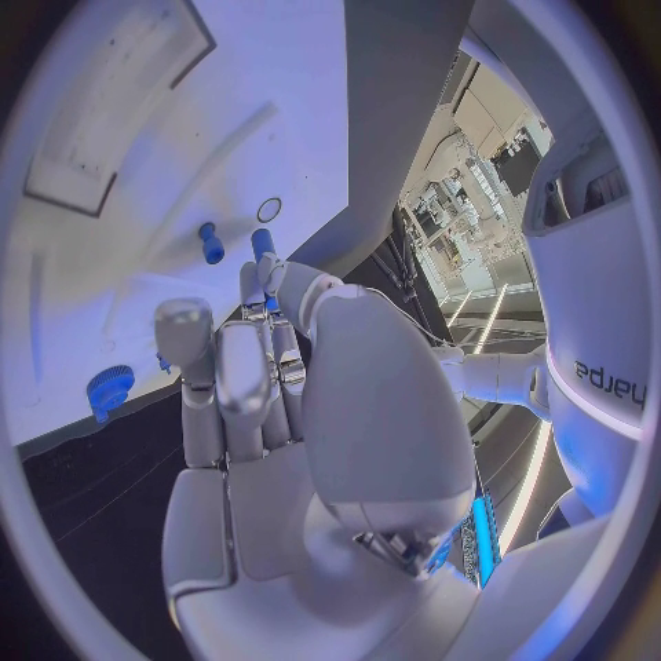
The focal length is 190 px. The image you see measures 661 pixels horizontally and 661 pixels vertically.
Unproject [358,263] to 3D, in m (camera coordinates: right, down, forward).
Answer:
(0.116, -0.178, 0.606)

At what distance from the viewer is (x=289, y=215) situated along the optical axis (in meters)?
0.163

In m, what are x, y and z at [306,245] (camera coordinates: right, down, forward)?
(-0.024, -0.093, 0.247)

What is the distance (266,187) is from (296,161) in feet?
0.090

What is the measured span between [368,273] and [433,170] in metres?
2.333

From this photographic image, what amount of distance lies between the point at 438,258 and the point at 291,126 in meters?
3.681

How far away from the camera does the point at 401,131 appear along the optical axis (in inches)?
5.95

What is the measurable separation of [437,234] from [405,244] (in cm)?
286.9

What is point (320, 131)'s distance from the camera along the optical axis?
0.338ft

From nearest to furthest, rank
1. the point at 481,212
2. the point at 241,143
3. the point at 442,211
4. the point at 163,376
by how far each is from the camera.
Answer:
the point at 241,143, the point at 163,376, the point at 481,212, the point at 442,211

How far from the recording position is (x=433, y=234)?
8.922 ft

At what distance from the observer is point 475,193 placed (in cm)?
185.1

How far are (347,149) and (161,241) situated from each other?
0.513 feet

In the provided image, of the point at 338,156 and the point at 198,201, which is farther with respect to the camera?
the point at 338,156

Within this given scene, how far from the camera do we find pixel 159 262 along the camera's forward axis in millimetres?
92

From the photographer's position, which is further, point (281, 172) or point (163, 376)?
point (163, 376)

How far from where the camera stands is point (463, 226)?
2450 millimetres

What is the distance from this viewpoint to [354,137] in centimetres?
12.7

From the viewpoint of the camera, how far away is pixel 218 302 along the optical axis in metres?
0.197

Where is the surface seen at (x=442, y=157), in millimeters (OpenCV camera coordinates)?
(1447, -1687, 1632)

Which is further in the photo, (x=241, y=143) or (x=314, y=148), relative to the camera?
(x=314, y=148)

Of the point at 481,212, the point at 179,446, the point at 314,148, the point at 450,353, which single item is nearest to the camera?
the point at 314,148
